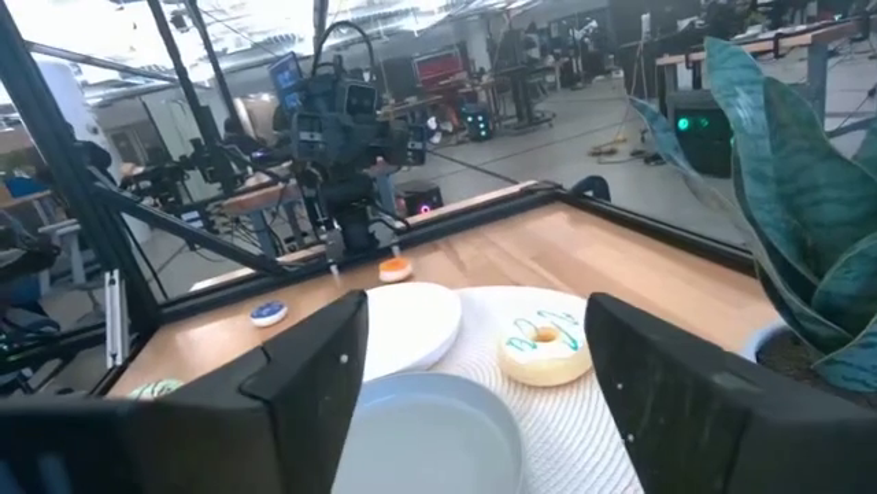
1. Assuming the gripper stays put, which way should the white donut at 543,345 be moved to align with it? Answer left or right.
left
2. In the image, does the grey plate at 433,438 appear to the left of the gripper?
Yep
3. In image coordinates, must the white donut move up or down to reach the grey plate at 433,438?
down
